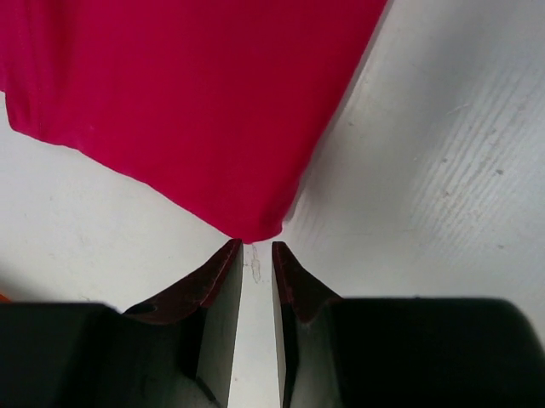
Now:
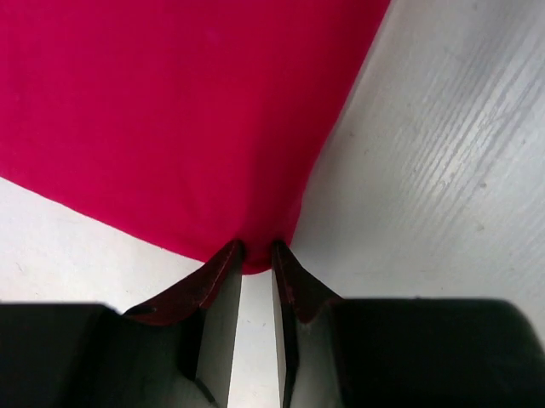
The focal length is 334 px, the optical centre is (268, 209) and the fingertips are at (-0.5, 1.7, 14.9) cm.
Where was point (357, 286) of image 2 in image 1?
[351, 246]
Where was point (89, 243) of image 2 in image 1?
[143, 215]
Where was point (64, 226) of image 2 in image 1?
[124, 201]
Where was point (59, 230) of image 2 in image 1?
[119, 204]
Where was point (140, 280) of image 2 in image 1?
[181, 247]
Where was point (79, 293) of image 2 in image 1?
[128, 261]
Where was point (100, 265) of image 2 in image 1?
[149, 234]
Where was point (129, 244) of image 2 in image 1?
[175, 215]
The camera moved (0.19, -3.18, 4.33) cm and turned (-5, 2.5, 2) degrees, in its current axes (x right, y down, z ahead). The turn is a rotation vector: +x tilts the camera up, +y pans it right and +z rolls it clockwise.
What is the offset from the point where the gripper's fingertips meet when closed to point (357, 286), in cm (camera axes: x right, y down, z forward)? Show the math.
In image 1: (351, 246)
Lens distortion: small
Corrected for the turn = (351, 246) rotated by (5, -2.5, -2) degrees = (336, 214)
Disparity in y = 214 - 286 = -72 px
Pixels from centre = 214 - 209 = 5 px
Depth = (focal length * move down - pixels from centre * move ahead) / disparity = (334 * (-3.18) - 5 * 4.33) / (-72) = (-1062.12 - 21.65) / (-72) = -1083.77 / (-72) = 15.1 cm
Right of the camera = (x - centre x) * depth / focal length = (357 - 268) * 15.1 / 334 = 4.0 cm
Down from the camera = (y - centre y) * depth / focal length = (286 - 209) * 15.1 / 334 = 3.5 cm
Offset = (right, down, depth) - fingertips = (4.0, 3.5, 15.1) - (-0.5, 1.7, 14.9) = (4.5, 1.8, 0.2) cm
Is that point where the fingertips would close? maybe
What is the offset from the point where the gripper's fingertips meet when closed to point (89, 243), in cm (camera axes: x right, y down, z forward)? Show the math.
In image 1: (143, 215)
Lens distortion: small
Corrected for the turn = (143, 215) rotated by (5, -2.5, -2) degrees = (126, 190)
Disparity in y = 190 - 243 = -53 px
Pixels from centre = 190 - 209 = -19 px
Depth = (focal length * move down - pixels from centre * move ahead) / disparity = (334 * (-3.18) - (-19) * 4.33) / (-53) = (-1062.12 - (-82.27)) / (-53) = -979.85 / (-53) = 18.5 cm
Right of the camera = (x - centre x) * depth / focal length = (89 - 268) * 18.5 / 334 = -9.9 cm
Down from the camera = (y - centre y) * depth / focal length = (243 - 209) * 18.5 / 334 = 1.9 cm
Offset = (right, down, depth) - fingertips = (-9.9, 1.9, 18.5) - (-0.5, 1.7, 14.9) = (-9.4, 0.2, 3.6) cm
Is that point where the fingertips would close? no
